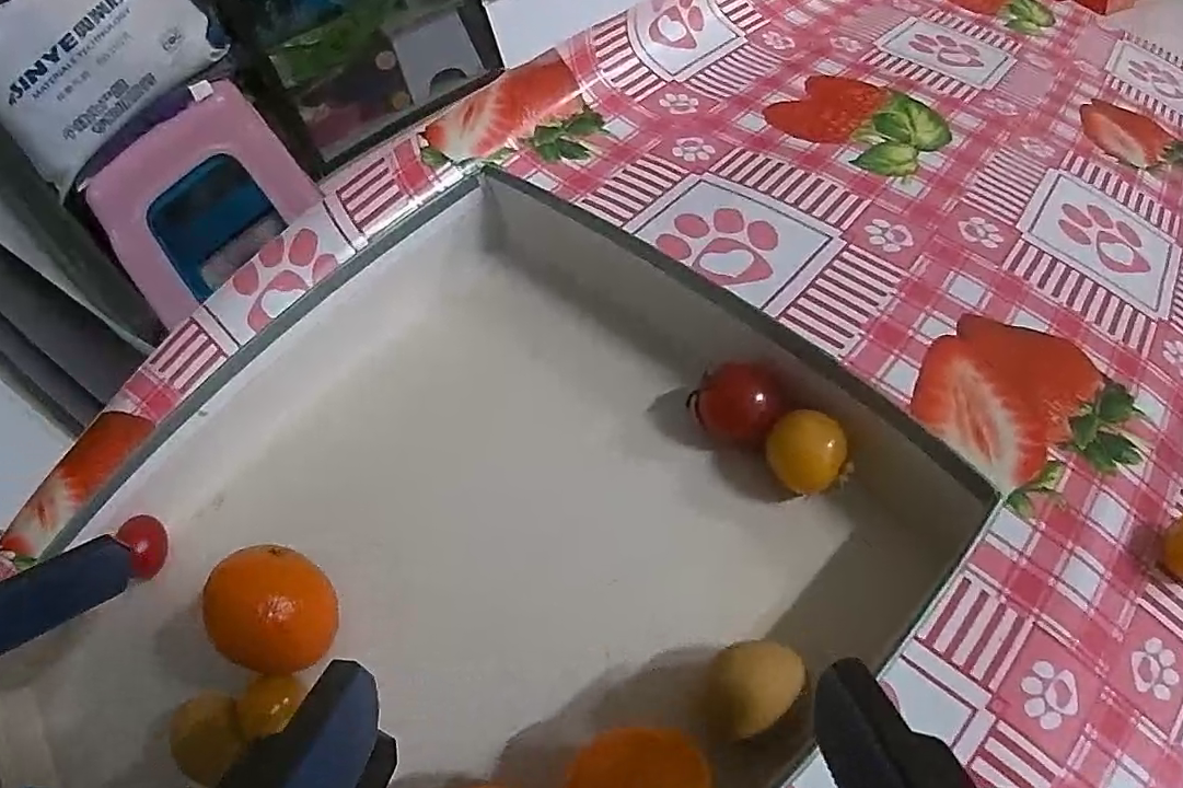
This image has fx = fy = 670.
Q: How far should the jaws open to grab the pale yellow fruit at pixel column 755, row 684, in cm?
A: 2.5 cm
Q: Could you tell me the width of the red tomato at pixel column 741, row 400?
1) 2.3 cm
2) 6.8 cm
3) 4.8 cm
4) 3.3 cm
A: 1) 2.3 cm
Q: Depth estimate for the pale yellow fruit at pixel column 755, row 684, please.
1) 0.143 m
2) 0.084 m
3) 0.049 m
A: 1) 0.143 m
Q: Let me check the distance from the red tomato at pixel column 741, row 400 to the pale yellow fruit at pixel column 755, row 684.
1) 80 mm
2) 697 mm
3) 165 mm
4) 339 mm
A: 1) 80 mm
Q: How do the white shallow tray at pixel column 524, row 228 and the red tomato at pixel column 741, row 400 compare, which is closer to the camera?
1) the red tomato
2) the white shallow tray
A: 1) the red tomato
